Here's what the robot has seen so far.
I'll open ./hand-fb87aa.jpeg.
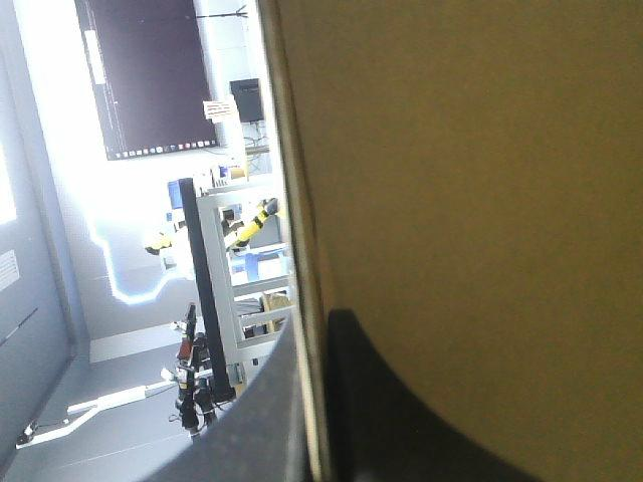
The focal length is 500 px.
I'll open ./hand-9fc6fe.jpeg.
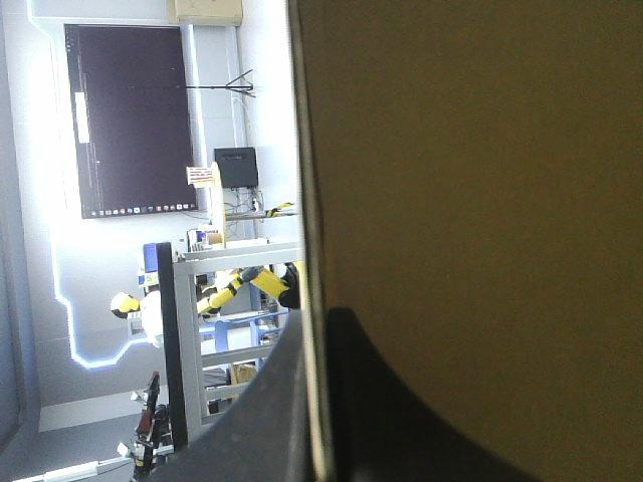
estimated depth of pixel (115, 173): 5.17 m.
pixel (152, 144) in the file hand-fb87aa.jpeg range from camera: 5.23 m.
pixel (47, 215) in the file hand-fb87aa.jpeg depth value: 5.00 m.
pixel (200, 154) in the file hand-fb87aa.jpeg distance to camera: 5.39 m.
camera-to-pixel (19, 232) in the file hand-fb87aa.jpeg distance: 4.43 m.
